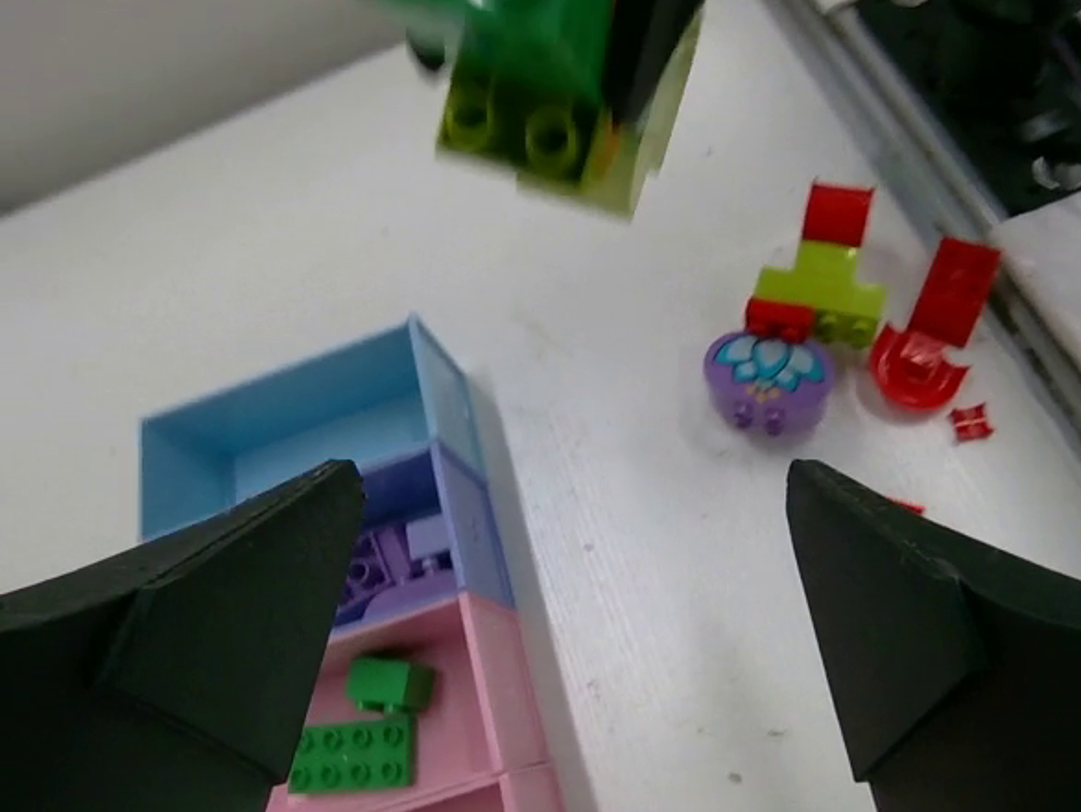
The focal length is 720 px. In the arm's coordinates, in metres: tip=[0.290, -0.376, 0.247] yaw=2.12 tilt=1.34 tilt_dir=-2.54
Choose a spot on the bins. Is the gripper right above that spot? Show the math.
Bins: pixel (277, 425)
Where the gripper would land: (690, 628)
Offset right in the image ~ -0.237 m
Offset up in the image ~ 0.122 m
Image right, in the arm's axes = (cos(yaw), sin(yaw)) = (cos(2.12), sin(2.12)) = (-0.522, 0.853)
Image up, in the arm's axes = (-sin(yaw), cos(yaw)) = (-0.853, -0.522)
Move = offset right * image right + offset up * image up = -0.237 * (-0.522, 0.853) + 0.122 * (-0.853, -0.522) = (0.020, -0.266) m
New position = tip + move = (0.290, -0.376) + (0.020, -0.266) = (0.310, -0.642) m
Length of the move = sqrt(0.020**2 + (-0.266)**2) = 0.267 m
Lined up (within 0.02 m)? 0.267 >= 0.02, so no
